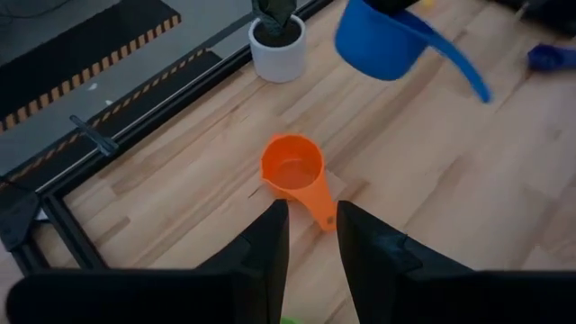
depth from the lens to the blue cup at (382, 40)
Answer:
0.220 metres.
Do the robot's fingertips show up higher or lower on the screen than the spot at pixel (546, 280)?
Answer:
Higher.
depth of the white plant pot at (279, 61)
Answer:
0.480 metres.
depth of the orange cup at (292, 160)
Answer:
0.439 metres.
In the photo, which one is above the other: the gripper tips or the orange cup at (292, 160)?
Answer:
The orange cup at (292, 160).
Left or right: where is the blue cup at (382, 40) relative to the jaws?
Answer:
Right.
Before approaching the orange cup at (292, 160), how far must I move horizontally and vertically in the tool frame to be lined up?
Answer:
0.007 metres left and 0.089 metres down.
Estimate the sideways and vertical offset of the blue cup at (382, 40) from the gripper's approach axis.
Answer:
0.060 metres right and 0.069 metres up.
